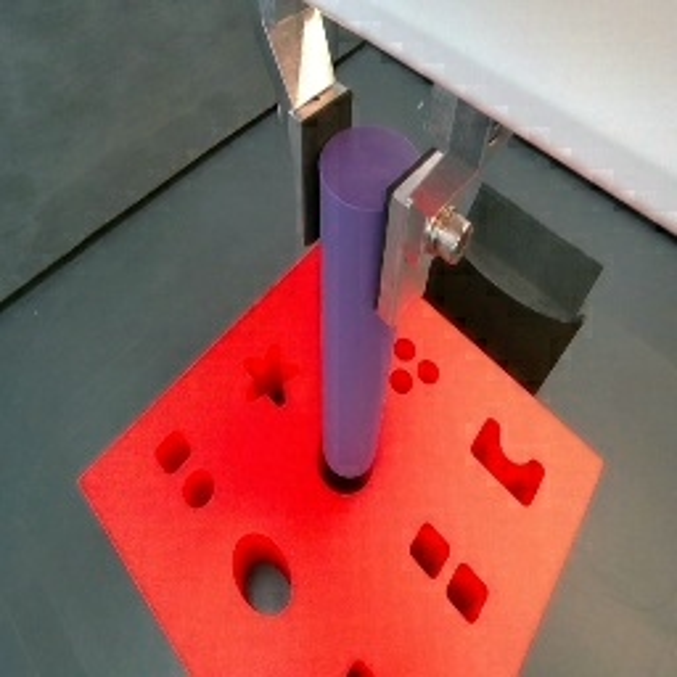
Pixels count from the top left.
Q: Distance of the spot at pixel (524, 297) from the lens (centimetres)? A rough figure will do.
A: 37 cm.
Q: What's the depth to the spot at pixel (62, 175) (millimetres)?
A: 365 mm.
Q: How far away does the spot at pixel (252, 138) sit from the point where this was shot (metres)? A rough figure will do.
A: 0.46 m.
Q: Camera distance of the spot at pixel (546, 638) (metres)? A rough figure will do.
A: 0.26 m.
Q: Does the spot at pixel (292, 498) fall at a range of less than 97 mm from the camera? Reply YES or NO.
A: NO.
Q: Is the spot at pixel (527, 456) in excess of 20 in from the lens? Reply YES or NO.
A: NO.
